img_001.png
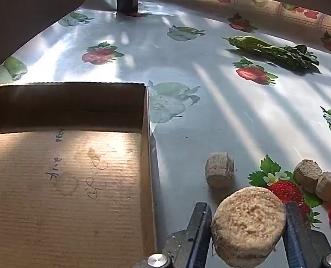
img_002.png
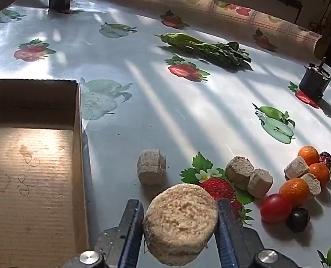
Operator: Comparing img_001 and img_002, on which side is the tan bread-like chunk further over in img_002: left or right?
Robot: Left
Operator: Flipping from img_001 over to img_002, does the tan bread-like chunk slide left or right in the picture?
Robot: Left
